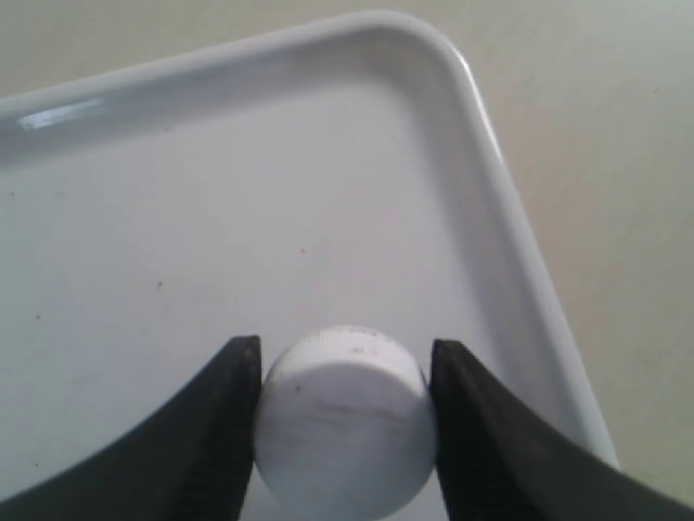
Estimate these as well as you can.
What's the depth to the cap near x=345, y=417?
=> Somewhere near 90 mm.
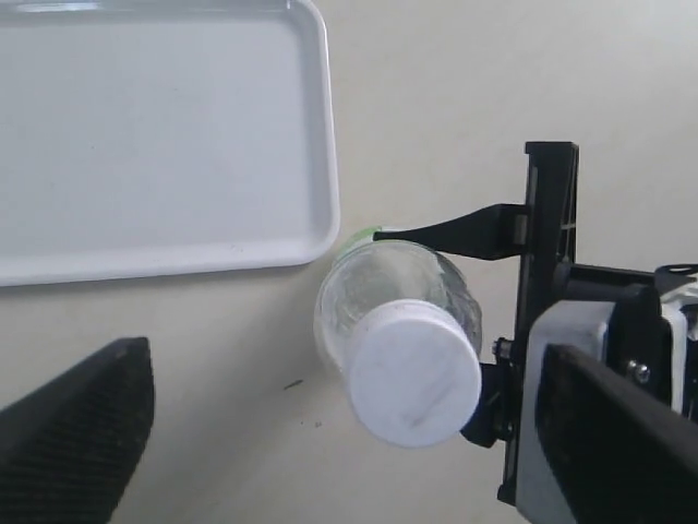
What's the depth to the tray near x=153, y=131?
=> Somewhere near 378 mm.
